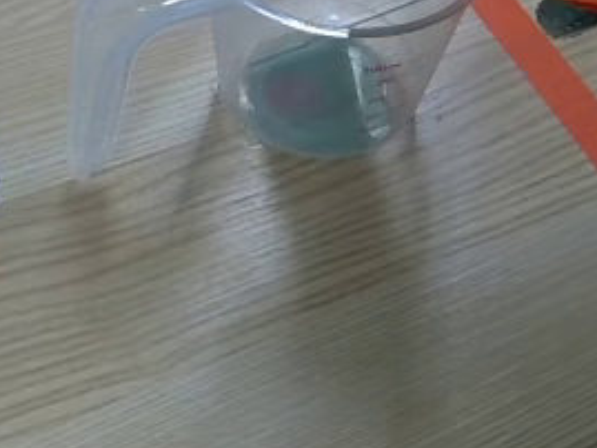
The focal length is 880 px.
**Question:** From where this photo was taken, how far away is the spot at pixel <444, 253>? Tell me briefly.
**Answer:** I'd say 30.4 cm.

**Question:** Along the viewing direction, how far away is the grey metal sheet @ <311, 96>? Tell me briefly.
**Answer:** Roughly 27.8 cm from the viewpoint.

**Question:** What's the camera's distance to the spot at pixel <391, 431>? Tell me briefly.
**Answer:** Its depth is about 27.3 cm.

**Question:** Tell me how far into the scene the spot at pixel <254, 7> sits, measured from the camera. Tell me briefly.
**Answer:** Estimated at 23.6 cm.

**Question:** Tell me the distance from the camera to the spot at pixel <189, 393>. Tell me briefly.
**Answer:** 27.4 cm, roughly.

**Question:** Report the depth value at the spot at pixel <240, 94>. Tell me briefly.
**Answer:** About 30.1 cm from the camera.

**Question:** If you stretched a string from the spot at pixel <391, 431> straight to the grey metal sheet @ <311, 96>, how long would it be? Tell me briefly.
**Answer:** Looks like 10.6 cm.

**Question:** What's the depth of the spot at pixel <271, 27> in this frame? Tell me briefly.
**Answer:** Estimated at 24.3 cm.

